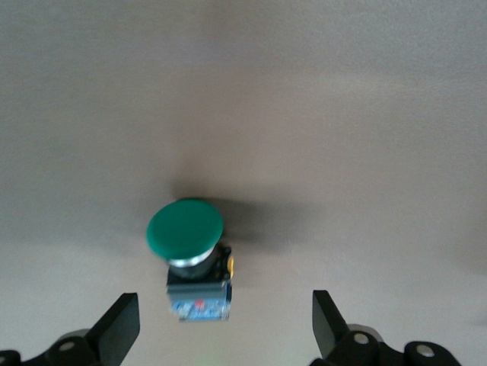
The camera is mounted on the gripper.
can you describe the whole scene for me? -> a push button switch with a round green top and a blue and black body is on a plain, pale grey surface. two black gripper fingers reach in from the bottom corners, one on each side. there's a soft shadow on the surface next to the button.
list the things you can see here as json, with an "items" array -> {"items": ["green push button", "black gripper fingers", "pale grey surface"]}
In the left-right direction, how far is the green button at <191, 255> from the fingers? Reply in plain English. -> Close to 0.7 inches left.
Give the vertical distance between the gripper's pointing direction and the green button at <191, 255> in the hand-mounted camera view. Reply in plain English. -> Offset is 1.2 inches up.
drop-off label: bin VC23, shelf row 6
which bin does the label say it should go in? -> it should go in bin VC23.
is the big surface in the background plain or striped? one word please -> plain
